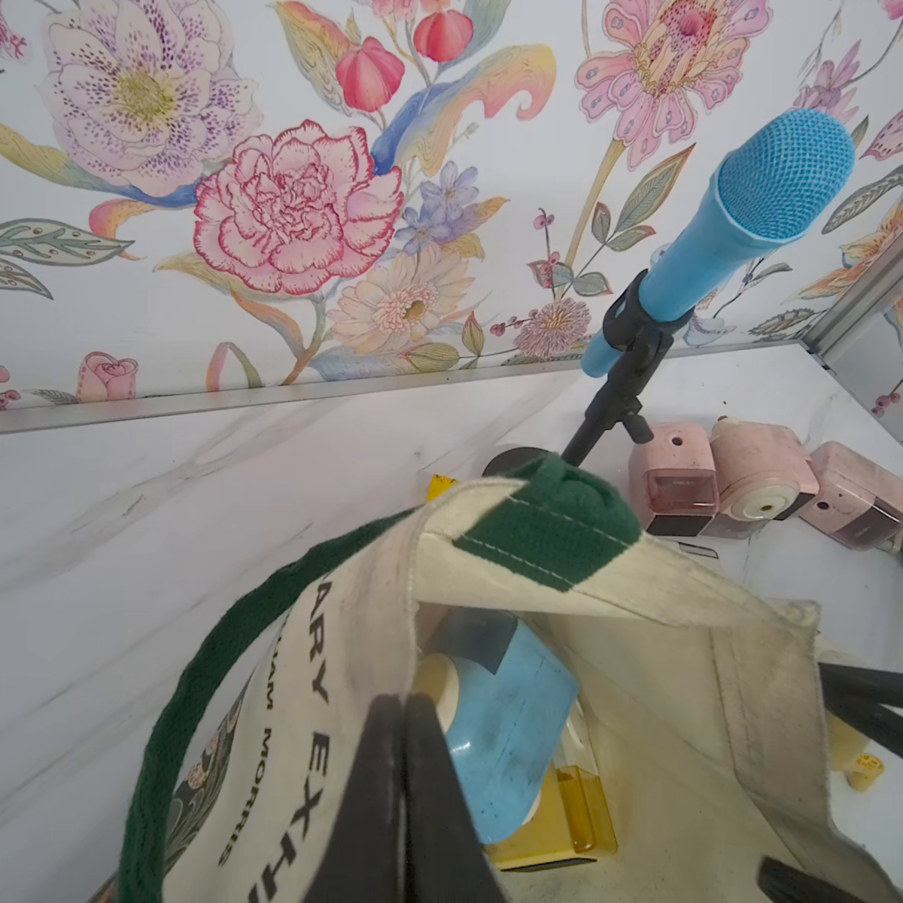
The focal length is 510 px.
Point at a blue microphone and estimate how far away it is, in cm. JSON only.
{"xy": [776, 183], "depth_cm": 21.1}
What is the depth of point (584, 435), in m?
0.362
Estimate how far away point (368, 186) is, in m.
0.377
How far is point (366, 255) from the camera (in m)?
0.418
